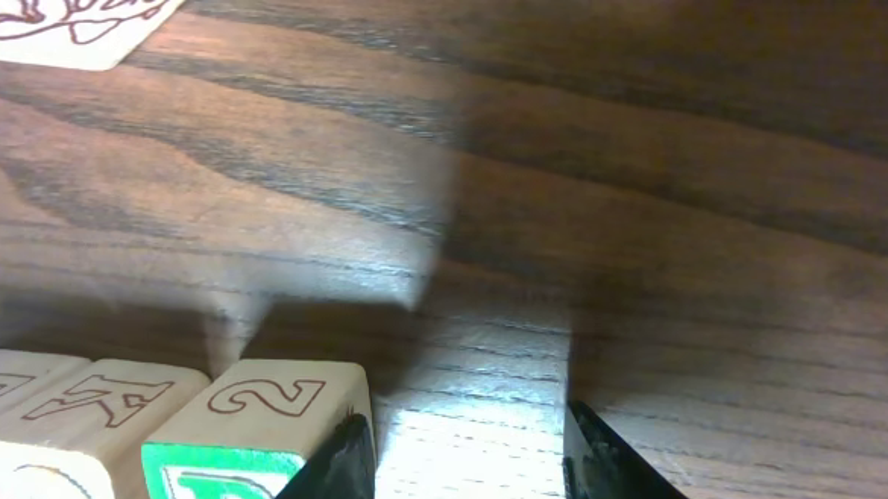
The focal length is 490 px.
The gripper must shift which way to line up with the green block at (216, 484), left or right? Left
Where's the pale yellow-faced cube at (56, 477) relative to the claw, left or right? Left
